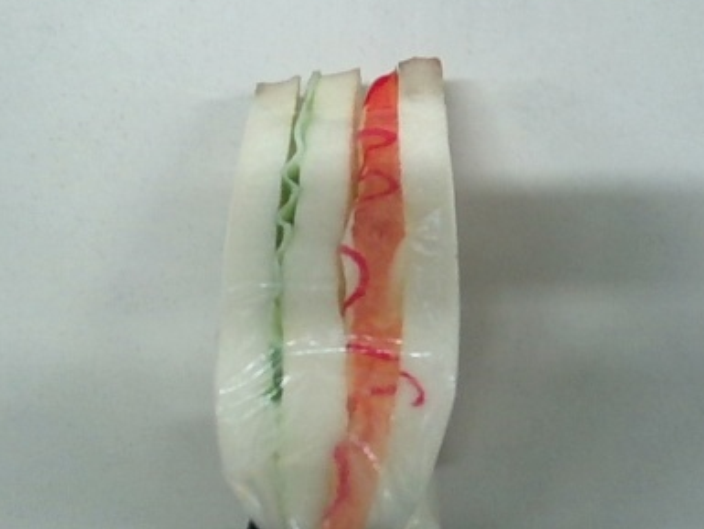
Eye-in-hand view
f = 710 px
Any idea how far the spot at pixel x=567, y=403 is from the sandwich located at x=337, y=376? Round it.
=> Roughly 13 cm
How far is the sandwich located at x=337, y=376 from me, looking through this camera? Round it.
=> Roughly 12 cm
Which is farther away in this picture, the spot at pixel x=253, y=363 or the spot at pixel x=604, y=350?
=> The spot at pixel x=604, y=350
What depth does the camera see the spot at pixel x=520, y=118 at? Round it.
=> Roughly 20 cm
